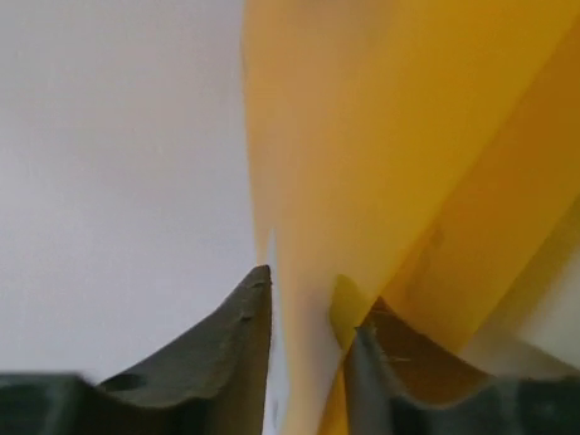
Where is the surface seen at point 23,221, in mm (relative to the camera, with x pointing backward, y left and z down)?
(-397, 192, 3)

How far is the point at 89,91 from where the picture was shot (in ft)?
1.31

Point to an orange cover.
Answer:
(378, 96)

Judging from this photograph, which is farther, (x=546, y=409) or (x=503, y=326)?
(x=503, y=326)

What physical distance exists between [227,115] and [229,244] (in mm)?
101

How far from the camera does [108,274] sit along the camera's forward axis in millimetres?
412

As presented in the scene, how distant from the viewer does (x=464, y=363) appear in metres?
0.08

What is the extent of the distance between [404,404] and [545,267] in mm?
61

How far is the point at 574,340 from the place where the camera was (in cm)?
9.6

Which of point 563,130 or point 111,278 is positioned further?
point 111,278

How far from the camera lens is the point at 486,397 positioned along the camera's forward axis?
39 millimetres

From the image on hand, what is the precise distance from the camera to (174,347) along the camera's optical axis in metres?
0.09

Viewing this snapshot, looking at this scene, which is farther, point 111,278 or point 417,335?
point 111,278

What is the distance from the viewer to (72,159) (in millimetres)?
400

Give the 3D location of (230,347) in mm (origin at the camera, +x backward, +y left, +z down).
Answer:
(-90, 10, 21)

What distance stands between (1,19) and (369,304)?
381 millimetres

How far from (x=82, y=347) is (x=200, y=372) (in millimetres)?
372

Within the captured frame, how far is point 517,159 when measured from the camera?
0.10m
